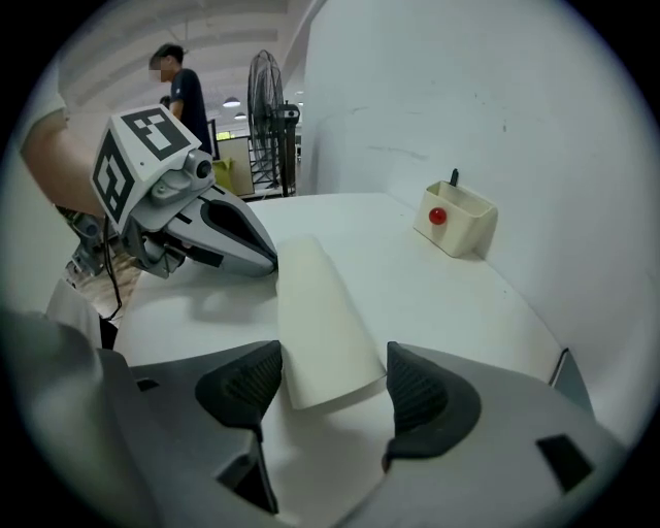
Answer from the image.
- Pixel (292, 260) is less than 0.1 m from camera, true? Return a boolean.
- false
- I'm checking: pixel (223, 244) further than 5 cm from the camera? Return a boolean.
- true
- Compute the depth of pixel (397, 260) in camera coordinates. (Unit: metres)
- Estimated at 0.233 m.
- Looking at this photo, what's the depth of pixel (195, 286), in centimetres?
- 16.9 cm from the camera.
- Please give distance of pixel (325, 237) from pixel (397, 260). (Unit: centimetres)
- Around 12.5 cm.
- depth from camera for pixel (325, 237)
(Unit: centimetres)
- Estimated at 26.6 cm.
